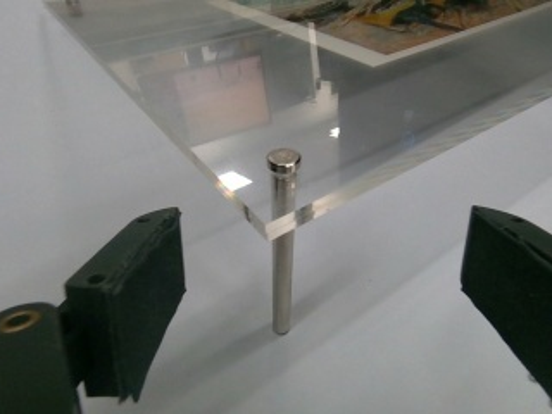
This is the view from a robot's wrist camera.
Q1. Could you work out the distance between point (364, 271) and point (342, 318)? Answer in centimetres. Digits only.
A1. 2.2

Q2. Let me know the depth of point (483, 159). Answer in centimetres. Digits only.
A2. 19.4

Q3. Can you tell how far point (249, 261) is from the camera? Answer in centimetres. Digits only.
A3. 14.4

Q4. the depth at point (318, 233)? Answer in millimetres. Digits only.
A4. 155

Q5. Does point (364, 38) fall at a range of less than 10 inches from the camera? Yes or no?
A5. yes

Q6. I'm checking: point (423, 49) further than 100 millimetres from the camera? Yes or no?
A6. yes

